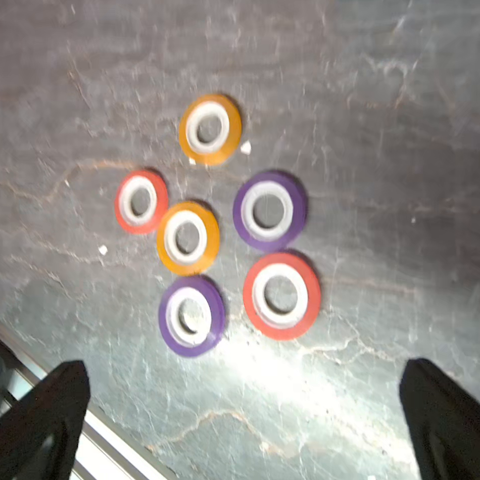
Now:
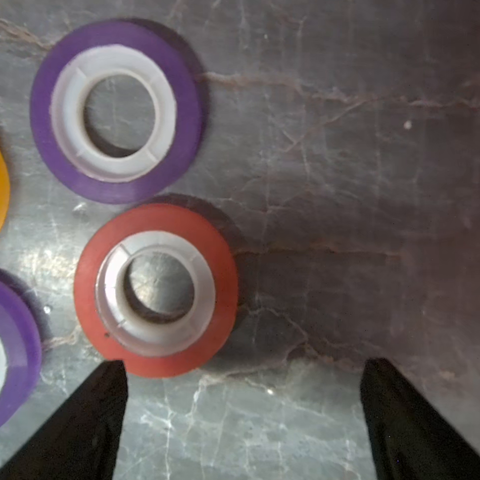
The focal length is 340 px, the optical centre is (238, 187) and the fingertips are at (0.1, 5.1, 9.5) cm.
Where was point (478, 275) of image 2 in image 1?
[465, 310]
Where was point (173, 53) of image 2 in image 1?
[293, 184]
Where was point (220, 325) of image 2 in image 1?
[309, 317]
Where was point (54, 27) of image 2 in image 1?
[244, 173]
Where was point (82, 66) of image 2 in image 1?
[254, 190]
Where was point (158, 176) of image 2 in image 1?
[283, 239]
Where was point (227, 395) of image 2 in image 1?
[313, 361]
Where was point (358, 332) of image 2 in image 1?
[389, 336]
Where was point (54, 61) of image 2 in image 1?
[243, 188]
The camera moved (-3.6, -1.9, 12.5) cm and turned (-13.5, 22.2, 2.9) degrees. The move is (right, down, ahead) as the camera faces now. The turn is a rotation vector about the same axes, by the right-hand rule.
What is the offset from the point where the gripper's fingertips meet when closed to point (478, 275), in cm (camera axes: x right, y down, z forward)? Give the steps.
Match in image 1: (465, 310)
Lens distortion: small
Without the rotation = (465, 310) rotated by (13.5, -22.2, -2.9) degrees = (304, 207)
Shift in x = 304 - 478 = -174 px
Pixels from centre = 304 - 238 = 66 px
Depth = (focal length * move right - pixels from centre * move ahead) / shift = (340 * (-3.6) - 66 * 12.5) / (-174) = (-1224 - 825) / (-174) = -2049 / (-174) = 11.8 cm
Right of the camera ≈ 8.4 cm
Down from the camera ≈ 2.8 cm
From the fingertips = (right, down, depth) - fingertips = (8.4, 2.8, 11.8) - (0.1, 5.1, 9.5) = (8.3, -2.3, 2.3) cm
Between the fingers? no
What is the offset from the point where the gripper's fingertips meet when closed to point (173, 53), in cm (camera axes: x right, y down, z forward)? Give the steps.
Match in image 1: (293, 184)
Lens distortion: small, but non-square pixels can throw off triangulation
Depth by eye ≈ 10.7 cm
Right of the camera ≈ -2.0 cm
Down from the camera ≈ -3.9 cm
From the fingertips = (right, down, depth) - fingertips = (-2.0, -3.9, 10.7) - (0.1, 5.1, 9.5) = (-2.1, -9.0, 1.2) cm
Between the fingers? no
